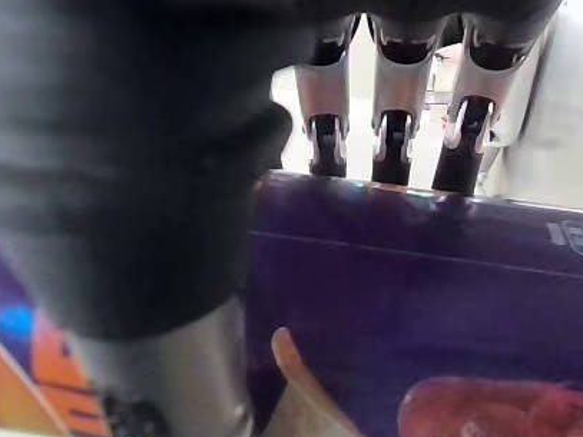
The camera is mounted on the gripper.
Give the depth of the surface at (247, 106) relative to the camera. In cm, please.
About 5.2 centimeters.
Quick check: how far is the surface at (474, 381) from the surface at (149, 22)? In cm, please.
About 8.2 centimeters.
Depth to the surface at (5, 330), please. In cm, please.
About 9.1 centimeters.
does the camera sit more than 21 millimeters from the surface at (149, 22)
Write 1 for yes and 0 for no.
1
